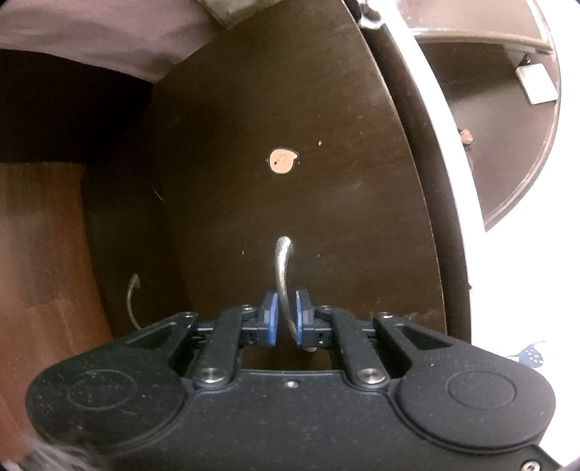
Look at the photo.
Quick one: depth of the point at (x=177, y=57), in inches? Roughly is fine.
9in
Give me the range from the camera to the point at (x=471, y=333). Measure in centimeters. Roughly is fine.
14cm
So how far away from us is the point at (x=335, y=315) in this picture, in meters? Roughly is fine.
0.10m
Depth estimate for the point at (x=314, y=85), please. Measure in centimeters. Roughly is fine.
18cm
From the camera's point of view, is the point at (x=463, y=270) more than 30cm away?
No
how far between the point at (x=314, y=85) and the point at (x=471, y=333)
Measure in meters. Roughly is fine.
0.20m
